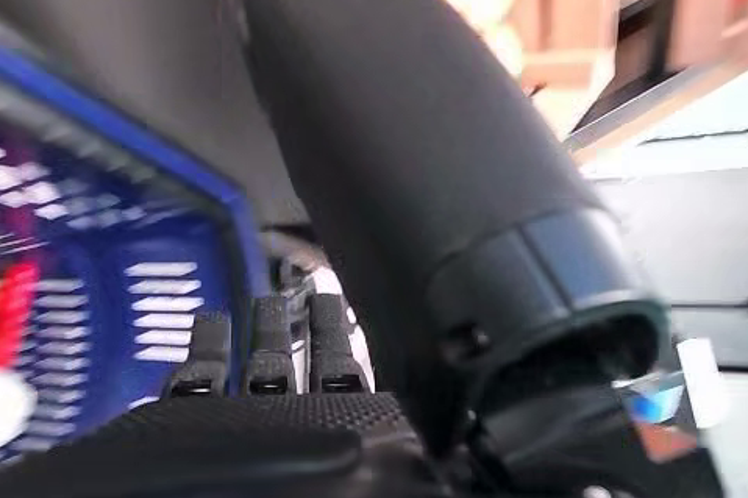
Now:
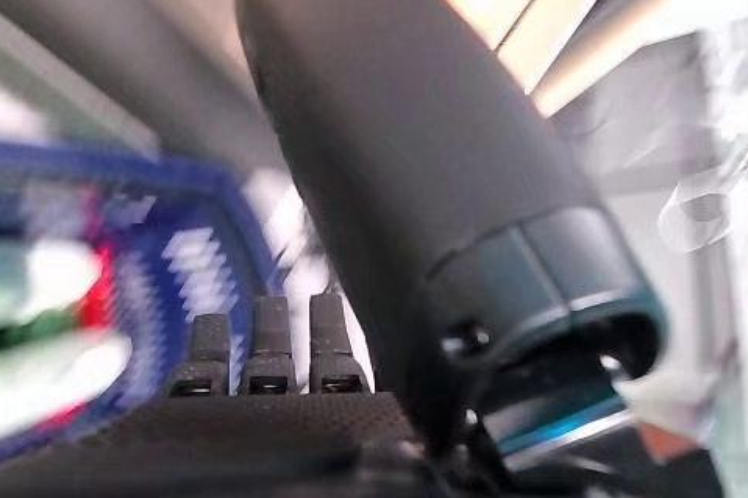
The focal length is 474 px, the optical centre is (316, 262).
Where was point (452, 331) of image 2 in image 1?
on the gripper
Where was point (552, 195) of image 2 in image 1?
on the gripper
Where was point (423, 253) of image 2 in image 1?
on the gripper
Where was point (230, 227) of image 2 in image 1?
[223, 240]
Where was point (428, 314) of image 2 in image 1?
on the gripper
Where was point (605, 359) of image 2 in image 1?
on the gripper
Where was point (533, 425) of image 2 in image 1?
on the gripper
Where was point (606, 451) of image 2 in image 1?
on the gripper
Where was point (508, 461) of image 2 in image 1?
on the gripper
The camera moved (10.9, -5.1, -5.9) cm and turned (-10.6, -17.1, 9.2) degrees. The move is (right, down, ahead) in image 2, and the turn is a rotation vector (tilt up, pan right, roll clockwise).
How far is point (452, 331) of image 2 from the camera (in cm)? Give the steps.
Same point in image 1: it moves with the camera, so can't triangulate
Depth by eye ≈ 5.0 cm
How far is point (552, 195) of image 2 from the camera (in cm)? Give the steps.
Same point in image 1: it moves with the camera, so can't triangulate
Depth by eye ≈ 4.9 cm
